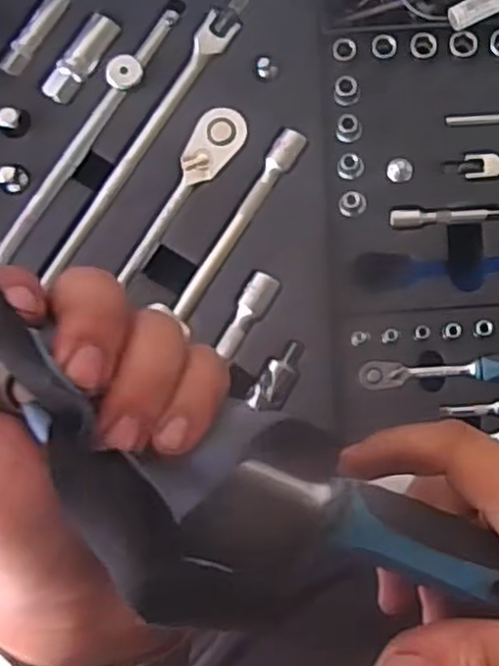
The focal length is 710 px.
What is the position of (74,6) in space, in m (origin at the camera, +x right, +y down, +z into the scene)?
(-0.114, -0.220, 0.493)

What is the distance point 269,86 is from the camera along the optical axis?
0.466m

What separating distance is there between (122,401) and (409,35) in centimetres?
33.8

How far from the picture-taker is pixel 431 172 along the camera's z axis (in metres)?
0.446

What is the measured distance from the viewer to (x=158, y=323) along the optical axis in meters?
0.241

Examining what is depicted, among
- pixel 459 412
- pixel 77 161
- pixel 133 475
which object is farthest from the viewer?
pixel 77 161

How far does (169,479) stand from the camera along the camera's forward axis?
22.5 centimetres

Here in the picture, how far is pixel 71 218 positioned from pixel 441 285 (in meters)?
0.242

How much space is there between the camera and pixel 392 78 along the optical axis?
1.477 feet

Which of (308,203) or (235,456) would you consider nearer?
(235,456)

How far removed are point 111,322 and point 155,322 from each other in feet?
0.065

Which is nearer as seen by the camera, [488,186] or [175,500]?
[175,500]

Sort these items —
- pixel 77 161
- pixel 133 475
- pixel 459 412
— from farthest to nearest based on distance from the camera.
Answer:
pixel 77 161
pixel 459 412
pixel 133 475

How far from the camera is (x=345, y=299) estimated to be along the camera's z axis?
447mm

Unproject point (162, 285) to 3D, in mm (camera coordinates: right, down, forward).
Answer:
(-52, -31, 469)

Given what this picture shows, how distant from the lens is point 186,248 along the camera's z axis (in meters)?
0.472

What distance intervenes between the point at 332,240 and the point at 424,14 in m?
0.165

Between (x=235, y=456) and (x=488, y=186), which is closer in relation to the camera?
(x=235, y=456)

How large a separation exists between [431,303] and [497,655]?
0.822 ft

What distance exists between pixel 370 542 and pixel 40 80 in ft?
1.272

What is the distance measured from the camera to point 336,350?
444 millimetres

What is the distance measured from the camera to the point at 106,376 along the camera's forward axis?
22.3cm

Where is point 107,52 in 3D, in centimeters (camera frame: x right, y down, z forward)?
(-9.1, -18.7, 48.4)
